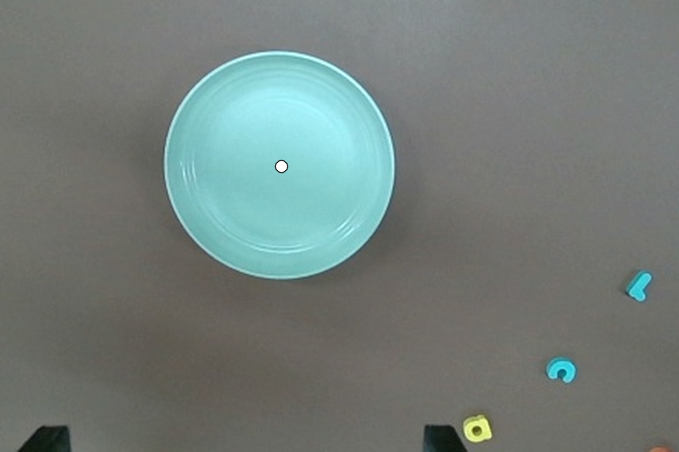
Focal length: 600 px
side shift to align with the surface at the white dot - right by 0.5cm
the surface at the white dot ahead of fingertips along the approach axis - 37.0cm
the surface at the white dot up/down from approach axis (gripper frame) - up by 7.1cm
